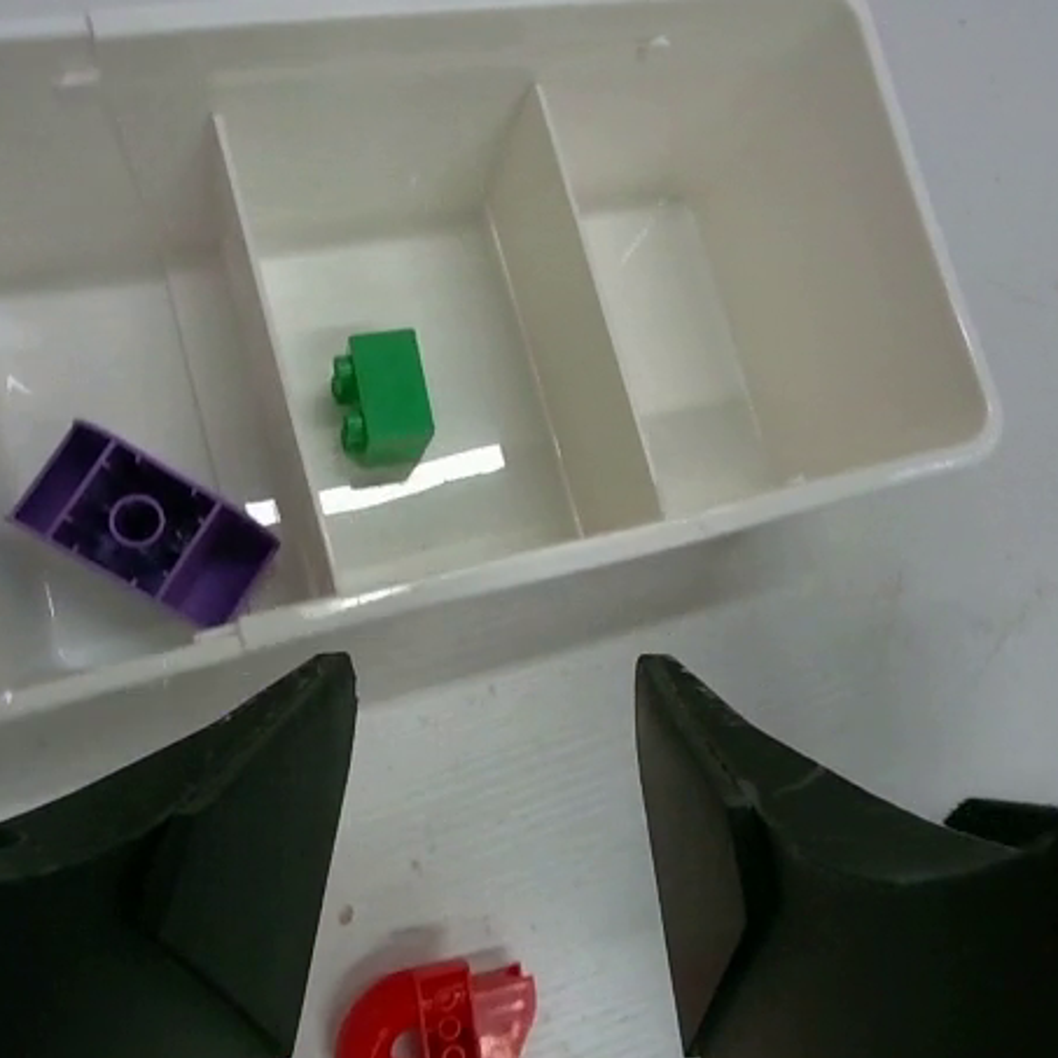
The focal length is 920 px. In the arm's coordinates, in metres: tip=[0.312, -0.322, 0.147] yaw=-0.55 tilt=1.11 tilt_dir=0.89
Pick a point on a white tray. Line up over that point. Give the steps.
White tray: at (643, 220)
Going straight down, the gripper lands at: (404, 715)
Offset right in the picture ≈ 0.079 m
Offset up in the picture ≈ 0.176 m
Picture right, in the arm's axes = (cos(yaw), sin(yaw)) = (cos(-0.55), sin(-0.55)) = (0.853, -0.523)
Picture up, in the arm's axes = (-sin(yaw), cos(yaw)) = (0.523, 0.853)
Move = offset right × picture right + offset up × picture up = 0.079 × (0.853, -0.523) + 0.176 × (0.523, 0.853) = (0.159, 0.109) m
New position = tip + move = (0.312, -0.322) + (0.159, 0.109) = (0.471, -0.213) m
Distance to move = √(0.159² + 0.109²) = 0.193 m
Lined up before moving (within 0.02 m)? 0.193 ≥ 0.02, so no
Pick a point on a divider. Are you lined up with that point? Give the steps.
Divider: at (529, 199)
Going straight down, the gripper lands at: (404, 715)
Offset right in the picture ≈ 0.026 m
Offset up in the picture ≈ 0.149 m
Picture right, in the arm's axes = (cos(yaw), sin(yaw)) = (cos(-0.55), sin(-0.55)) = (0.853, -0.523)
Picture up, in the arm's axes = (-sin(yaw), cos(yaw)) = (0.523, 0.853)
Move = offset right × picture right + offset up × picture up = 0.026 × (0.853, -0.523) + 0.149 × (0.523, 0.853) = (0.100, 0.113) m
New position = tip + move = (0.312, -0.322) + (0.100, 0.113) = (0.412, -0.209) m
Distance to move = √(0.100² + 0.113²) = 0.151 m
Lined up (within 0.02 m)? 0.151 ≥ 0.02, so no
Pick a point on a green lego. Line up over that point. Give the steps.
Green lego: at (379, 386)
Going straight down, the gripper lands at: (404, 715)
Offset right in the picture ≈ -0.015 m
Offset up in the picture ≈ 0.089 m
Picture right, in the arm's axes = (cos(yaw), sin(yaw)) = (cos(-0.55), sin(-0.55)) = (0.853, -0.523)
Picture up, in the arm's axes = (-sin(yaw), cos(yaw)) = (0.523, 0.853)
Move = offset right × picture right + offset up × picture up = -0.015 × (0.853, -0.523) + 0.089 × (0.523, 0.853) = (0.034, 0.084) m
New position = tip + move = (0.312, -0.322) + (0.034, 0.084) = (0.346, -0.238) m
Distance to move = √(0.034² + 0.084²) = 0.091 m
Lined up before moving (within 0.02 m)? 0.091 ≥ 0.02, so no
